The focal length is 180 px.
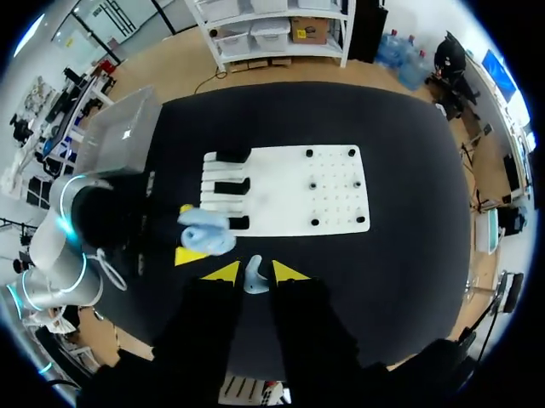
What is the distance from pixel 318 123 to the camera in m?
0.321

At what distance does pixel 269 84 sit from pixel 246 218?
0.317m

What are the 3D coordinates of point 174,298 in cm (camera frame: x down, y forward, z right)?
(20.4, 29.3, -17.8)

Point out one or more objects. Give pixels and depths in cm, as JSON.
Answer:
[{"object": "case", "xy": [208, 234], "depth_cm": 16.1}]

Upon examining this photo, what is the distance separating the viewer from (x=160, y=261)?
12.29 inches

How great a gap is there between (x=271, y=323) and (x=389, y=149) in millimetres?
402

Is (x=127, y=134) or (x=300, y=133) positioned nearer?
(x=300, y=133)

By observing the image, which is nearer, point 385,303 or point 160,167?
point 385,303

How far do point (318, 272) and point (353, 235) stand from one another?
0.085m

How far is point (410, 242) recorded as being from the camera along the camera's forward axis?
24.7 centimetres

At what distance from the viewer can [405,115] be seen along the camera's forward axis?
0.965 ft

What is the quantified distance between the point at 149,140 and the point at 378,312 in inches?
24.86

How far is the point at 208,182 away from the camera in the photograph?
12.68 inches

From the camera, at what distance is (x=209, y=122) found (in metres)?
0.362

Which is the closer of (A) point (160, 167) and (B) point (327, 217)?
(B) point (327, 217)

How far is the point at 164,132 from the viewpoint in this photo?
1.247ft

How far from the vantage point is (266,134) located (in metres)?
0.332

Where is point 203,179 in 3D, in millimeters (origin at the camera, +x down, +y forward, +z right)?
(-35, 324, -109)
